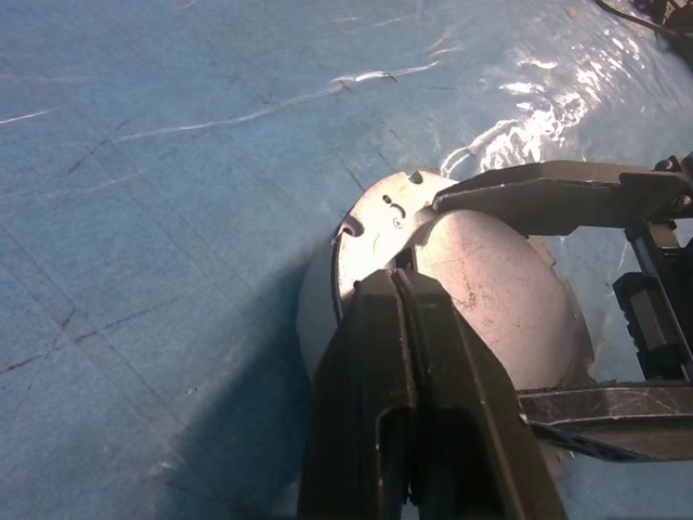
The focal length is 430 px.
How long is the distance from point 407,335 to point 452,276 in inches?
1.78

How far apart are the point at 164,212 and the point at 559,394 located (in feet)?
0.388

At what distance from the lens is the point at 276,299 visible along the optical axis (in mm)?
134

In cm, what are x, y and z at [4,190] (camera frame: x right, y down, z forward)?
(-9.2, -1.9, 11.4)

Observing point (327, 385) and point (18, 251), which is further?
point (18, 251)

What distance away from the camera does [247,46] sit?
7.48 inches

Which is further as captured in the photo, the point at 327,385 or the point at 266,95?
the point at 266,95

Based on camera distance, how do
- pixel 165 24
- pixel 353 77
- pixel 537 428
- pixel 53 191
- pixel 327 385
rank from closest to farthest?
pixel 327 385
pixel 537 428
pixel 53 191
pixel 165 24
pixel 353 77

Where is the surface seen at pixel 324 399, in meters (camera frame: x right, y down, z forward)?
(-0.003, 0.021, 0.065)

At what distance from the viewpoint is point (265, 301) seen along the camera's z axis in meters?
0.132

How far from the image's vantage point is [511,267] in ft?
0.410

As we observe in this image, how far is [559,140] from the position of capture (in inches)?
11.44

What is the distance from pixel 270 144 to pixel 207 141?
2.4 centimetres

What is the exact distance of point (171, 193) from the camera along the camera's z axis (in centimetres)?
13.6

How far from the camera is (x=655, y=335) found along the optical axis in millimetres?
120

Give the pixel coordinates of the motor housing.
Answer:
[317,325]

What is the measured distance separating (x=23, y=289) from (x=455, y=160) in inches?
7.39

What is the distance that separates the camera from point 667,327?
0.388 feet
